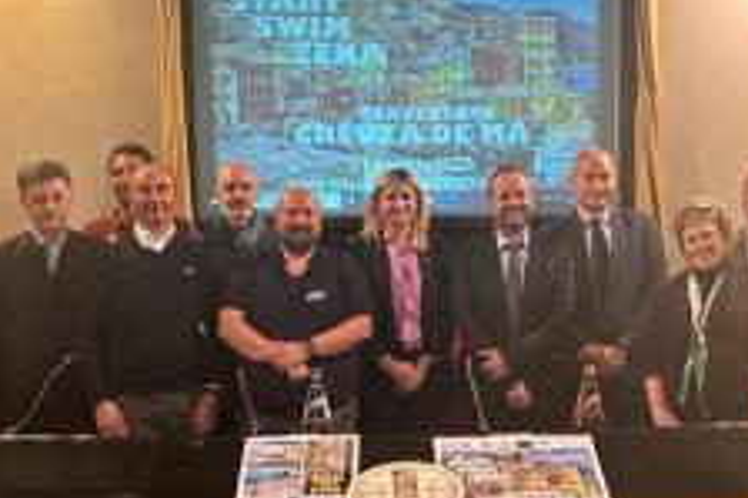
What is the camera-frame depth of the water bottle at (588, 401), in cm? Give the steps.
Opposite edges: (589, 364), (588, 429)
Physical span across the line of sight ≈ 21.0 cm
Span in pixels = √((589 − 588)² + (429 − 364)²) = 65 px
Focal length ≈ 990 px
Distance from the camera = focal length × physical span / span in pixels = 990 × 21.0 / 65 = 319.8 cm
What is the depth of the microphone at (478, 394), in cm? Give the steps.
Opposite edges: (467, 356), (485, 432)
Physical span across the line of sight ≈ 25.6 cm
Span in pixels = √((485 − 467)² + (432 − 356)²) = 78 px
Distance from the camera = focal length × physical span / span in pixels = 990 × 25.6 / 78 = 324.9 cm
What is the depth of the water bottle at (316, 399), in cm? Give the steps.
Opposite edges: (317, 366), (316, 433)
Physical span across the line of sight ≈ 20.1 cm
Span in pixels = √((317 − 316)² + (433 − 366)²) = 67 px
Distance from the camera = focal length × physical span / span in pixels = 990 × 20.1 / 67 = 297.0 cm
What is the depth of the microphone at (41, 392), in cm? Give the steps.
Opposite edges: (73, 352), (12, 435)
Physical span across the line of sight ≈ 31.5 cm
Span in pixels = √((73 − 12)² + (435 − 352)²) = 103 px
Distance from the camera = focal length × physical span / span in pixels = 990 × 31.5 / 103 = 302.8 cm
